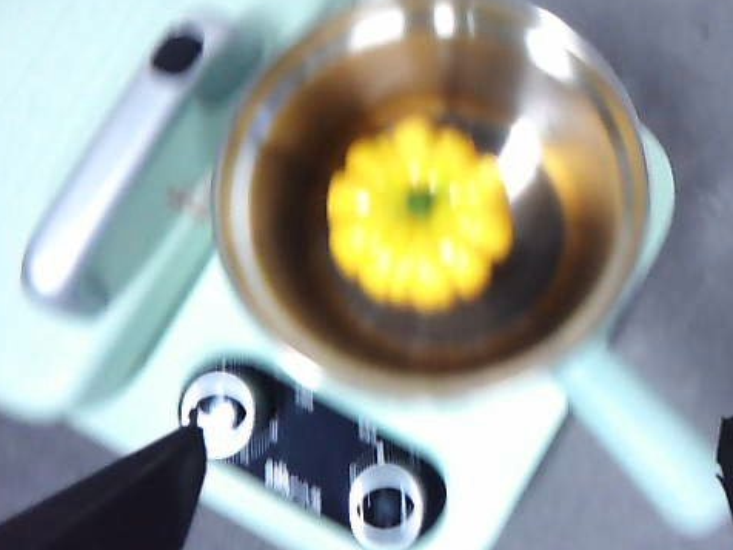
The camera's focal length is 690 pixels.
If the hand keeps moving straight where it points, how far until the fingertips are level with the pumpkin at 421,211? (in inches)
6.5 in

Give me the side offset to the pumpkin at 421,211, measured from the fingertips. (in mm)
17 mm left

